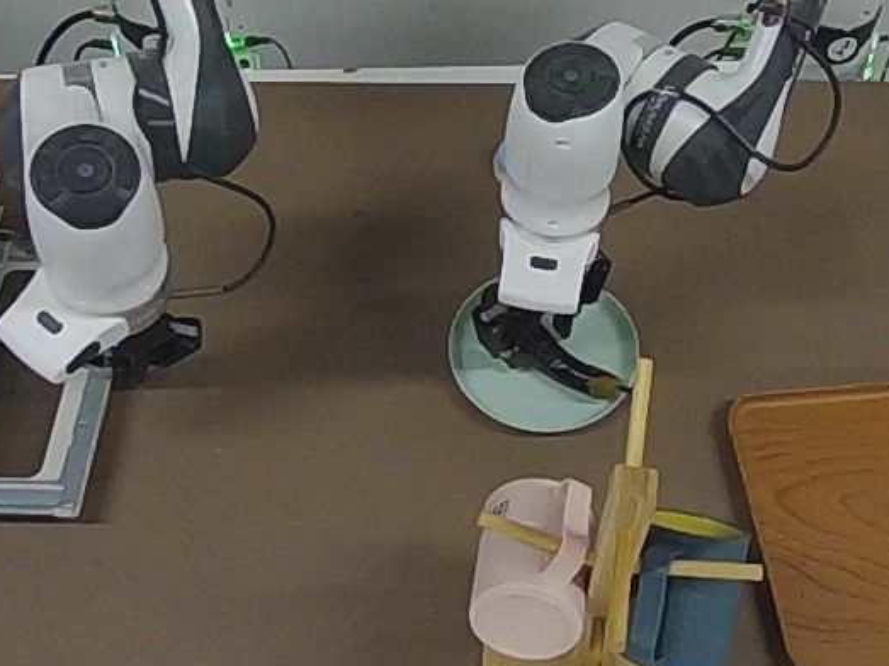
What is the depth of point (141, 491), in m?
0.938
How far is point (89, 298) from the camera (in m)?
0.748
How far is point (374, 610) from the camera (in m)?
0.881
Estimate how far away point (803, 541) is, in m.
0.914
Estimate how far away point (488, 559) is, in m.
0.706
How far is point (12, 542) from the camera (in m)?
0.905
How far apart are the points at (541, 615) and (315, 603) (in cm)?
27.2
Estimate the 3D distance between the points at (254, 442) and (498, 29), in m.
1.214
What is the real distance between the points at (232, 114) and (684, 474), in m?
0.509
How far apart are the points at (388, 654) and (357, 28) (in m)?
1.355
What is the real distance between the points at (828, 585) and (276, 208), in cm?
66.6
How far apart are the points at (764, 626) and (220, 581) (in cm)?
46.1
